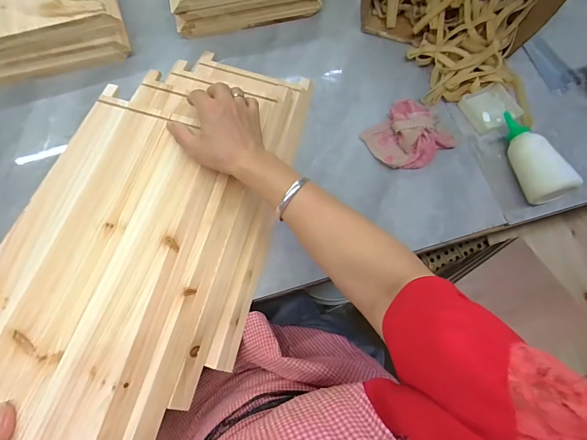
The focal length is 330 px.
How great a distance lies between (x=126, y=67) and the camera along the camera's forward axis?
0.538 metres

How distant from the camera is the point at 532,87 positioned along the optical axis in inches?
22.25

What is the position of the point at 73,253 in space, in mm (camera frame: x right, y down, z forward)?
(-260, 40, 387)

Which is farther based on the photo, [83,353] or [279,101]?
[279,101]

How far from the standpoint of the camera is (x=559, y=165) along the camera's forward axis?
1.438 ft

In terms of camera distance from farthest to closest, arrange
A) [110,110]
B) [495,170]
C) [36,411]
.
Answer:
[495,170] > [110,110] > [36,411]

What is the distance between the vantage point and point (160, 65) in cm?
54.5

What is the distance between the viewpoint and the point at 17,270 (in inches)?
14.97

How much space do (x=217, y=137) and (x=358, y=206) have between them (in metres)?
0.226

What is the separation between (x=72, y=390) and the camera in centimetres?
33.6

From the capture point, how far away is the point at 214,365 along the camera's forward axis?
1.299 feet

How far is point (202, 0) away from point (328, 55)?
22.0 centimetres

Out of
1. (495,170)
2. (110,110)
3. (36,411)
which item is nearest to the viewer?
(36,411)

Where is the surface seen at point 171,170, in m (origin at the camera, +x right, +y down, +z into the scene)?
(-0.156, -0.063, 0.418)

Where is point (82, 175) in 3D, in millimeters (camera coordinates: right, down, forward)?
(-270, -57, 417)

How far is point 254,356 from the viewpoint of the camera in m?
0.413

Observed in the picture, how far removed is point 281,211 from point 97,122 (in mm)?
286

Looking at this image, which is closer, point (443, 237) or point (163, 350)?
point (163, 350)

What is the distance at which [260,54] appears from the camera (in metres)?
0.575

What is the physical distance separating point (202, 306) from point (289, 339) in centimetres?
16.0

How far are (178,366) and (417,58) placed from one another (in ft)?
1.928

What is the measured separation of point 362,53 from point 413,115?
0.161m
